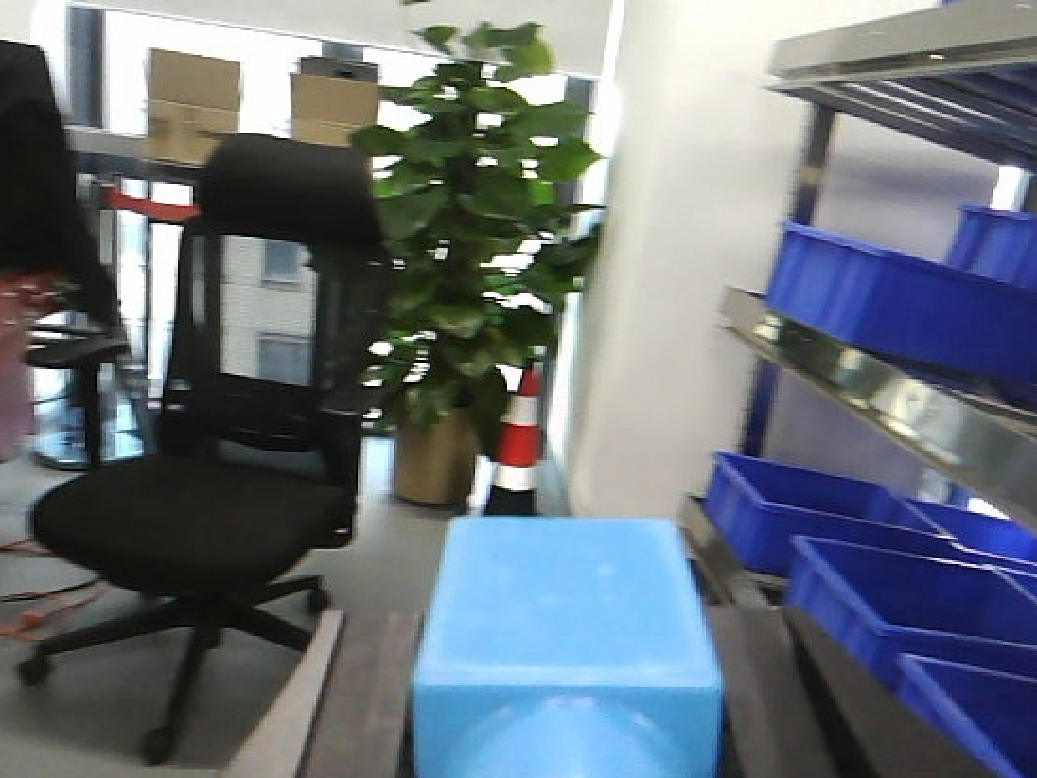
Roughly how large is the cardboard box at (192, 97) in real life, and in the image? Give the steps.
True size ≈ 26.6 cm
Edge pixels: (188, 161), (196, 55)
Apparent size = √((196 − 188)² + (161 − 55)²) = 106 px
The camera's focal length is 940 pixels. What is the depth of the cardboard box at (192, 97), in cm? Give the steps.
Distance from the camera = focal length × true size / apparent size = 940 × 26.6 / 106 = 235.9 cm
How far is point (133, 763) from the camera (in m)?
1.61
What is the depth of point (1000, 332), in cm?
159.8
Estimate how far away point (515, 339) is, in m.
2.52
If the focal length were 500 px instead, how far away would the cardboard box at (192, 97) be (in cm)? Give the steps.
Distance from the camera = focal length × true size / apparent size = 500 × 26.6 / 106 = 125.5 cm
